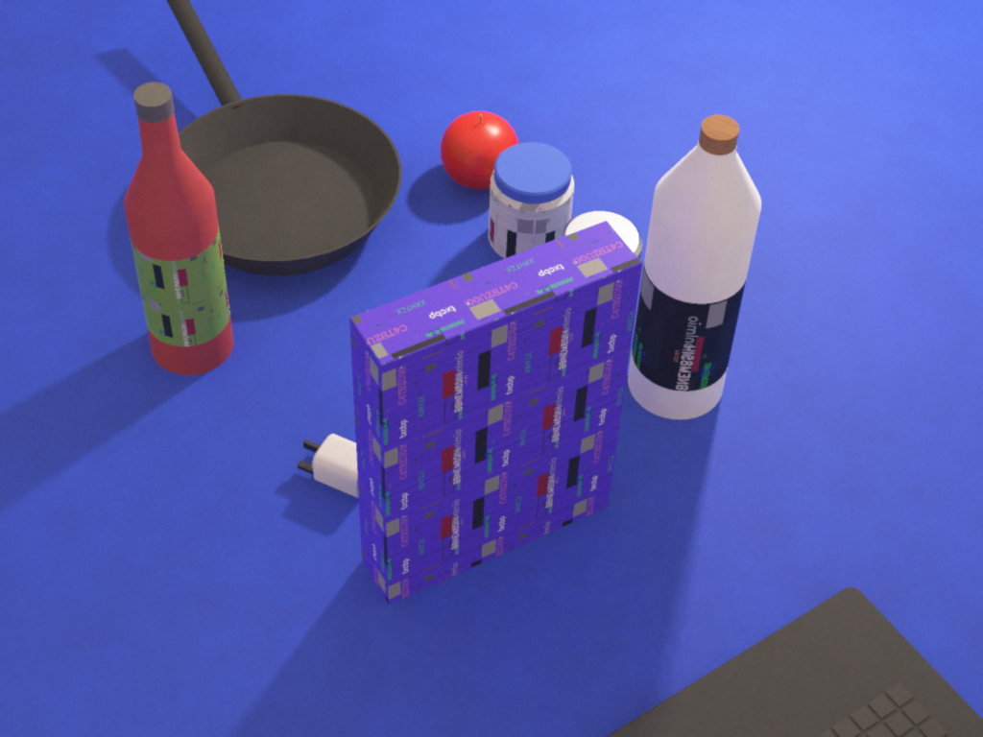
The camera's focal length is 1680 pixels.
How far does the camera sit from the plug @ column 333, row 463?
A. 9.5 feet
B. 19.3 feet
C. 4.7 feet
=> C. 4.7 feet
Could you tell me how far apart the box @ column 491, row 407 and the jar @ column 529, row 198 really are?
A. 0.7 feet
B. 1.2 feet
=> B. 1.2 feet
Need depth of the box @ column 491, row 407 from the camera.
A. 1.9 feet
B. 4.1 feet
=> B. 4.1 feet
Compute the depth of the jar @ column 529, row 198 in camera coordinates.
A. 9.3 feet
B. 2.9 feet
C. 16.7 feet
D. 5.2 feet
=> D. 5.2 feet
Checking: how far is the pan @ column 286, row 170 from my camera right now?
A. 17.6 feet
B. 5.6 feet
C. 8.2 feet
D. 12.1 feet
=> B. 5.6 feet
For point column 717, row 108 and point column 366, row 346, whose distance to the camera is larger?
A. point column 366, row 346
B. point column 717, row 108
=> B. point column 717, row 108
